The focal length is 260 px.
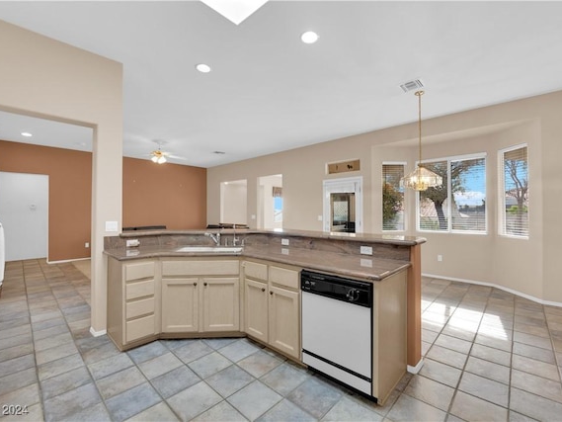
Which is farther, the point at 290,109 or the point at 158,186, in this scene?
the point at 158,186

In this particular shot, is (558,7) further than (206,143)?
No

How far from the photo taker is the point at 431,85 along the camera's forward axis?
328 cm

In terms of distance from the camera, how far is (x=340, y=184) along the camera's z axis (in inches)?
225

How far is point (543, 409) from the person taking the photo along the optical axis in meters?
1.68

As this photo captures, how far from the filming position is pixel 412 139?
4.72 metres

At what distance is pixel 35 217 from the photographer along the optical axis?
21.2 ft

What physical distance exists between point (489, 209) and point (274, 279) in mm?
4393

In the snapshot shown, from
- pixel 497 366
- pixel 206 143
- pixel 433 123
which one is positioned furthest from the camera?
pixel 206 143

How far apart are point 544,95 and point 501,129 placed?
0.73 metres

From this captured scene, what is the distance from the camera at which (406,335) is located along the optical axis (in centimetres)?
210

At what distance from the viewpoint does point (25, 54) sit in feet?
7.86

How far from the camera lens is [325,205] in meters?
5.98

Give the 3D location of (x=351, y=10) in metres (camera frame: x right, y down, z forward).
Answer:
(0.57, -1.62, 2.07)

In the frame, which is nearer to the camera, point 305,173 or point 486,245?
point 486,245

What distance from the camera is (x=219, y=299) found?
2.64 meters

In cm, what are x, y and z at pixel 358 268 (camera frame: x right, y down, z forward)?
(59, 43, 194)

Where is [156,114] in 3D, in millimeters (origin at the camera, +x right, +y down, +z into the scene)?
(-2064, -1611, 4361)

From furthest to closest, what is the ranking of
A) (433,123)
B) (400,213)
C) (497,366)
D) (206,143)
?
(206,143) > (400,213) > (433,123) > (497,366)

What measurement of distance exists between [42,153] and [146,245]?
5.47 m

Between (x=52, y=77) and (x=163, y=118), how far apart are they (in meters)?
2.04

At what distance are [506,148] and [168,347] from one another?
5650 mm

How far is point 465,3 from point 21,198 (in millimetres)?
8754
